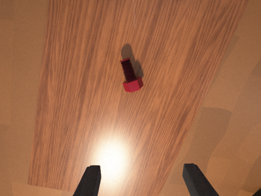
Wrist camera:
<question>From the camera, how far is the bolt seen at (130,77) in centimetres? Format: JSON</question>
<answer>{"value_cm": 21.0}</answer>
<question>What distance separates the spot at (82,158) from the camera in centimetres? Format: JSON</question>
<answer>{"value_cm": 27.1}</answer>
<question>How far is it from the spot at (212,32) over to the bolt seen at (130,77) in centimetres? Format: JSON</question>
<answer>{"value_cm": 13.6}</answer>
<question>Could you estimate how far the spot at (73,186) is from the camera in centimetres? Format: JSON</question>
<answer>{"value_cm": 29.0}</answer>
<question>How far does the spot at (166,91) sit from the spot at (73,186) in centimetres? Format: JSON</question>
<answer>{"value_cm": 25.5}</answer>
<question>Estimate depth: the spot at (43,100). Answer in centimetres. Format: JSON</question>
<answer>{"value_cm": 23.4}</answer>
<question>What depth does the camera see the spot at (166,91) at in centimetres? Format: JSON</question>
<answer>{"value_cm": 23.9}</answer>
